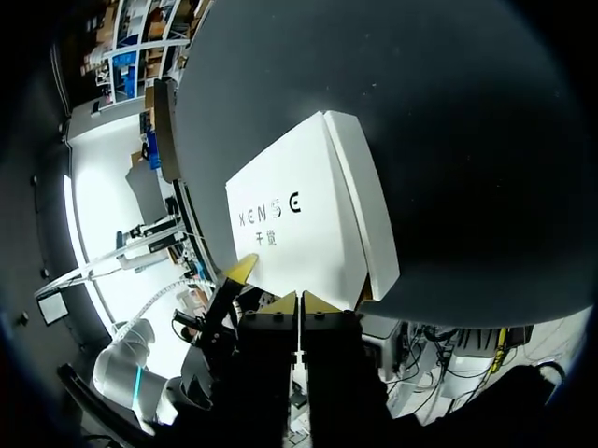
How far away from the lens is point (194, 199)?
0.615 m

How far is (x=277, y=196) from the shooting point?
16.7 cm

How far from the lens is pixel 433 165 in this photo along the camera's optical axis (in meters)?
0.106

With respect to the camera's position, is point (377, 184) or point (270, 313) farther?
point (377, 184)

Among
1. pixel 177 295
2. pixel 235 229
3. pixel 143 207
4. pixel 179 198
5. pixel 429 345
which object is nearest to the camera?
pixel 235 229

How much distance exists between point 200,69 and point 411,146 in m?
0.508

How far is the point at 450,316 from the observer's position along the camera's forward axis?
118mm

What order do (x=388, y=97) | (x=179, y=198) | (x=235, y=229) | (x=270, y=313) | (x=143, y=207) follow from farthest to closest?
(x=143, y=207), (x=179, y=198), (x=235, y=229), (x=388, y=97), (x=270, y=313)

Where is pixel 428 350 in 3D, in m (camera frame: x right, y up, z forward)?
(0.650, -0.645, 0.694)

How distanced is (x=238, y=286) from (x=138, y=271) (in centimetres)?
251.9

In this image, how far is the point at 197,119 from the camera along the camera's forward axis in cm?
40.2

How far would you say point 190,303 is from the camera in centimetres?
263.0

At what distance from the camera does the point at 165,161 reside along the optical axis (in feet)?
4.361

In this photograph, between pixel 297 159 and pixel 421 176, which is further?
pixel 297 159

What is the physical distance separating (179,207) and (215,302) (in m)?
1.259

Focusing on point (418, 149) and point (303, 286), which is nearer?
point (418, 149)

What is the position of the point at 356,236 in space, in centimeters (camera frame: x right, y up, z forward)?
(3.6, -0.8, 12.4)

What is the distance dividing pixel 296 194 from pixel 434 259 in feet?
0.389

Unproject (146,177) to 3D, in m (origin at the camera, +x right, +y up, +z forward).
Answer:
(-2.300, 0.693, 2.194)

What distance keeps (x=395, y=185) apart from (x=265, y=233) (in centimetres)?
12.6

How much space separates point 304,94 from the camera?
162 millimetres

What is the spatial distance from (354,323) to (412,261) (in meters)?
0.096

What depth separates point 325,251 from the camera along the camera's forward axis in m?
0.133
